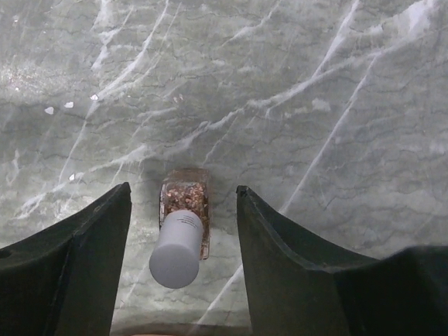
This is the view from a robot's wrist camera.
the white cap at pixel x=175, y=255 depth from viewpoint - 10.0 cm
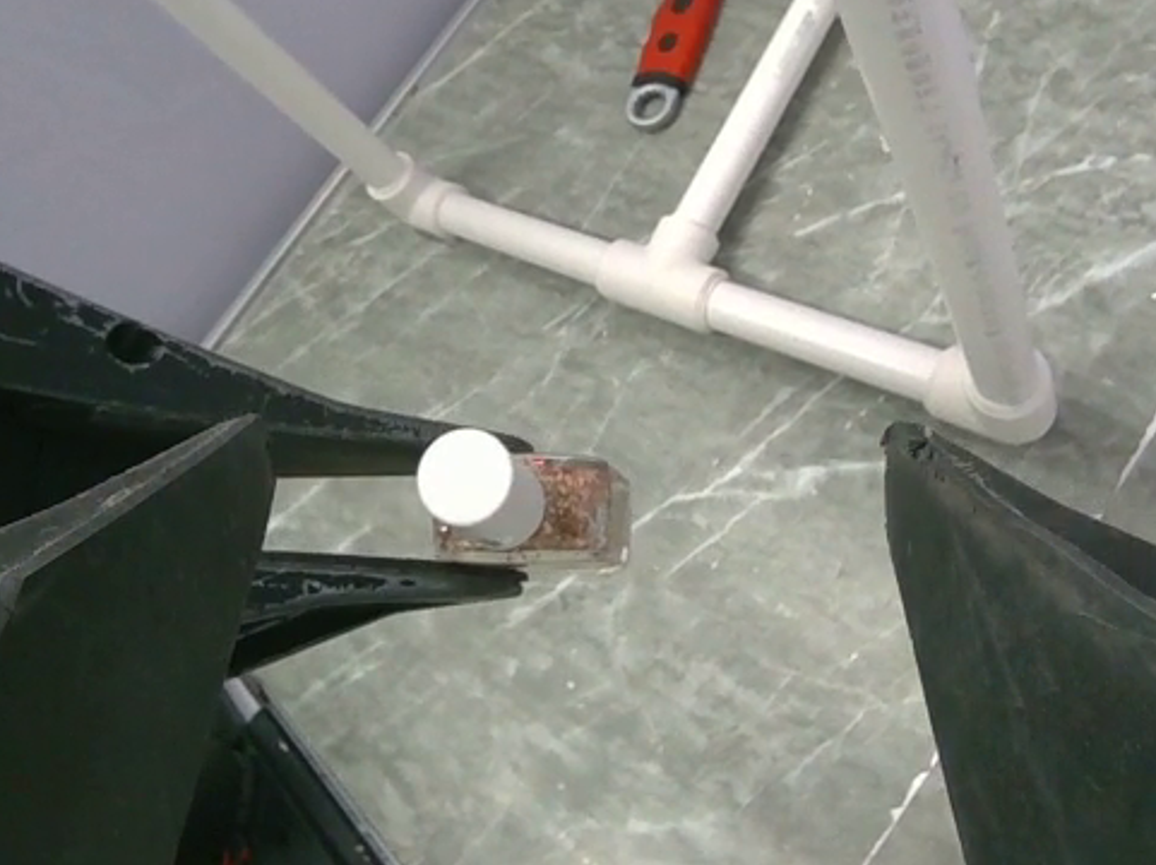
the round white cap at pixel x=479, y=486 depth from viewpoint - 17.3 cm
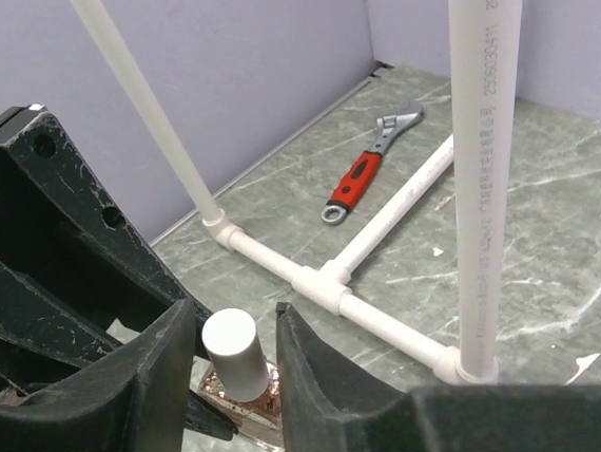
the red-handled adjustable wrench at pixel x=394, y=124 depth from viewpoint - 67.5 cm
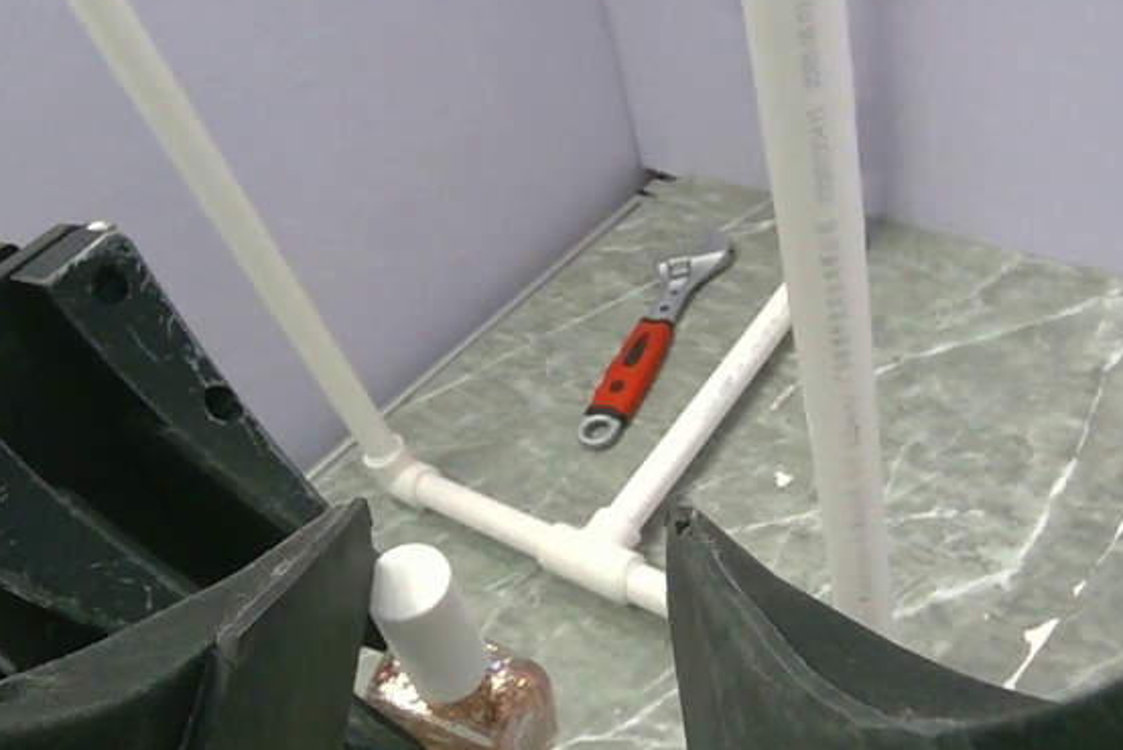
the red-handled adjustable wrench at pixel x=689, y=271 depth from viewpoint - 75.9 cm
